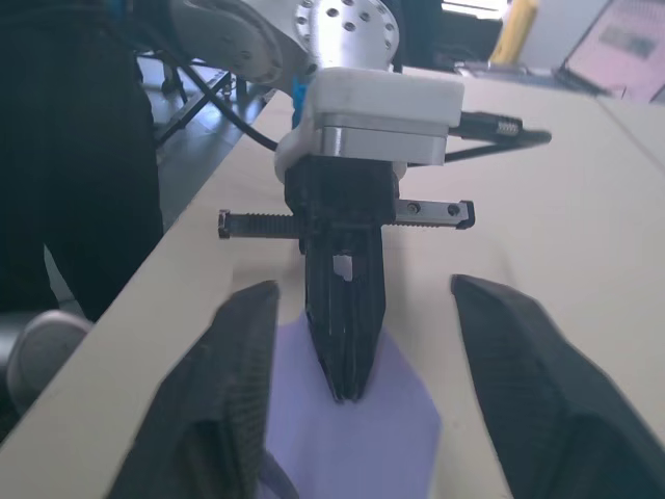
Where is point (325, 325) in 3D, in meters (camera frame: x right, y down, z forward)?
(-0.003, 0.031, 0.157)

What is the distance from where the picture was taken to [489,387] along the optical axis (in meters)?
0.077

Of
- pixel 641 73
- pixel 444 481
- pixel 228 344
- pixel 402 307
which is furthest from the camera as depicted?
pixel 641 73

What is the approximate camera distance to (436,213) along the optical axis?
0.183 metres

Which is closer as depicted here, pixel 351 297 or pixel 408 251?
pixel 351 297

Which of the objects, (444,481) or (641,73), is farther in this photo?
(641,73)

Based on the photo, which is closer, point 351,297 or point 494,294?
point 494,294

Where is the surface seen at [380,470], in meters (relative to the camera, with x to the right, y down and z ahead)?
(0.017, 0.080, 0.144)

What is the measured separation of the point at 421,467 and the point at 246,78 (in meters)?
0.206

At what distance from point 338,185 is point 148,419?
11.4 centimetres

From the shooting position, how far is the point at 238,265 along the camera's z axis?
217 mm

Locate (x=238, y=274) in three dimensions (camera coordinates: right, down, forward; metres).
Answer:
(-0.049, 0.015, 0.211)

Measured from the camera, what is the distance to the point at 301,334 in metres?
0.182

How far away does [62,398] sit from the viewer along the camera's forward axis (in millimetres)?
163

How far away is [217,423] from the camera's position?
0.182 ft

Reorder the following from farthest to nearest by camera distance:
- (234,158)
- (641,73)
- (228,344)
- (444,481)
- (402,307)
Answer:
(641,73), (234,158), (402,307), (444,481), (228,344)

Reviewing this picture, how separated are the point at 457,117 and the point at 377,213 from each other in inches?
1.89

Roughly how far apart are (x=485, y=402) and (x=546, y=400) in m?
0.019

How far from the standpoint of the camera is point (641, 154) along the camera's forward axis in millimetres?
427

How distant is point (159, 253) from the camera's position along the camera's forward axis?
0.221 meters

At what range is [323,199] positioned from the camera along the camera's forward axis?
0.511ft

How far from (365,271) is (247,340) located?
0.100 metres
